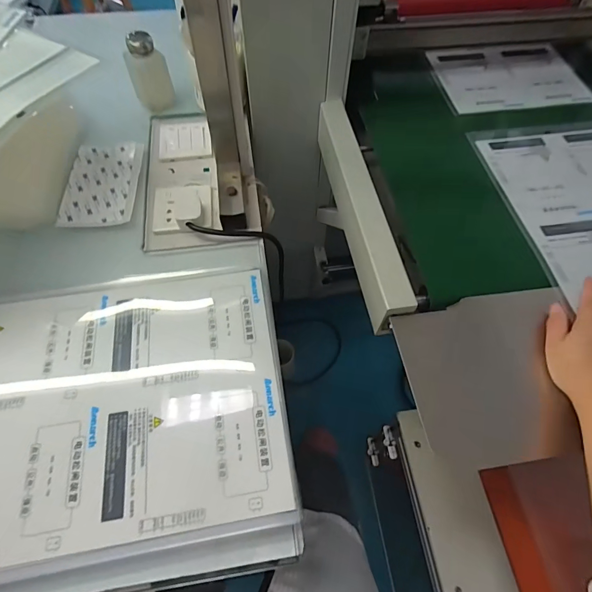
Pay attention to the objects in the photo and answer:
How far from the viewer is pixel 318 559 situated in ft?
1.50

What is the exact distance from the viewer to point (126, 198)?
21.82 inches

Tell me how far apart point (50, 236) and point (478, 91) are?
0.81 metres

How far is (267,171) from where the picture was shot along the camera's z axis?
988 millimetres

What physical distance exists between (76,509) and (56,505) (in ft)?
0.07

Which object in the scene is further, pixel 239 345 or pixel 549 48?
pixel 549 48

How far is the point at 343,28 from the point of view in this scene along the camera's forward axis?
1.793ft

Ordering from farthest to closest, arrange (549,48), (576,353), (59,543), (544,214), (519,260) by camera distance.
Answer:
(549,48) → (544,214) → (519,260) → (576,353) → (59,543)

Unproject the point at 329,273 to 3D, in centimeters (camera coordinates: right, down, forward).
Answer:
(8.7, -5.8, 95.3)

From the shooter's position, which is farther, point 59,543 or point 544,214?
point 544,214

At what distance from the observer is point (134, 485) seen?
35.5 cm

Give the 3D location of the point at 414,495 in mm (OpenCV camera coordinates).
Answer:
(210, 353, 654)

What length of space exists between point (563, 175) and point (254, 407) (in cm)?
61.0

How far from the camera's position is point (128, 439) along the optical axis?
374mm

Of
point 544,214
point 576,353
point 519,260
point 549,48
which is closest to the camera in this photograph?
point 576,353

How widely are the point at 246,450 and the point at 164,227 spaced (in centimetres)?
34.5

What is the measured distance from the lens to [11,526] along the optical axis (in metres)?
0.34

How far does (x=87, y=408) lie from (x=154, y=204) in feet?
1.04

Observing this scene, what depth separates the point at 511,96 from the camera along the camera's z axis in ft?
2.33

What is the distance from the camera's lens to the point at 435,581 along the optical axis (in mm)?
603

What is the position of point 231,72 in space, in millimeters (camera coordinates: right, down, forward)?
(-81, -282, 466)

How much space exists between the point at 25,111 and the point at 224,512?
462mm

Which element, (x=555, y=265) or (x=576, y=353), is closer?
(x=576, y=353)
